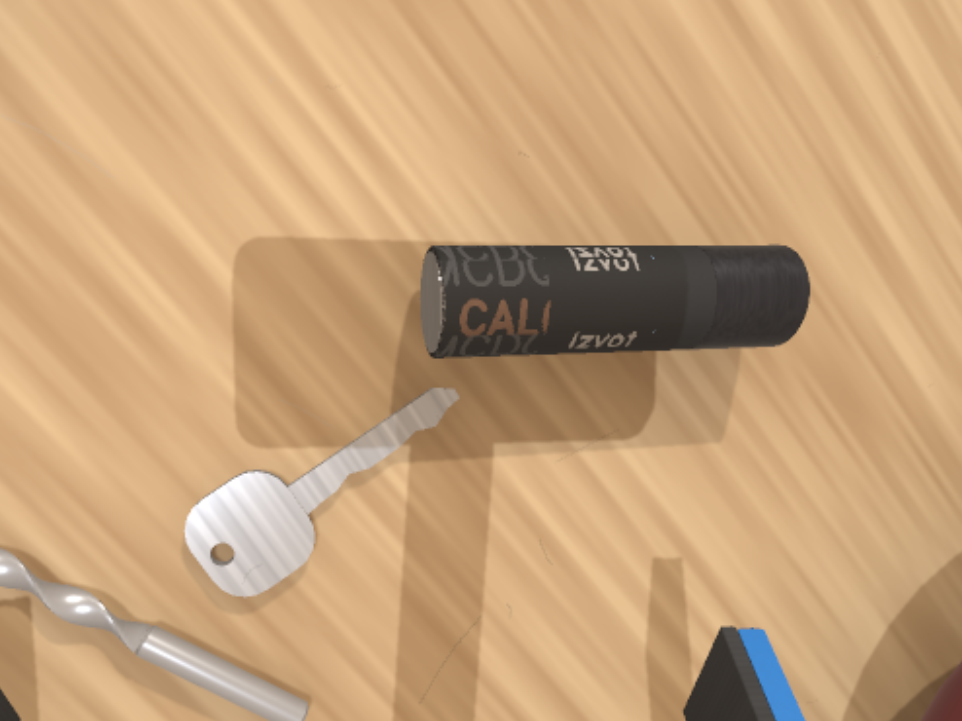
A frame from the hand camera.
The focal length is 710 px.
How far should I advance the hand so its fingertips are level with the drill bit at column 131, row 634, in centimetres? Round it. around 1 centimetre
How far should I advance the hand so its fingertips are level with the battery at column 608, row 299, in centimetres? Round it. around 4 centimetres
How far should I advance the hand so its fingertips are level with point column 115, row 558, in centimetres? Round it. around 2 centimetres
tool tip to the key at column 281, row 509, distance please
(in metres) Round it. around 0.03 metres
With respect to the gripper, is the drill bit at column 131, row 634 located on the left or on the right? left
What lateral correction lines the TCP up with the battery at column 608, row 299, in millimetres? right: 42 millimetres
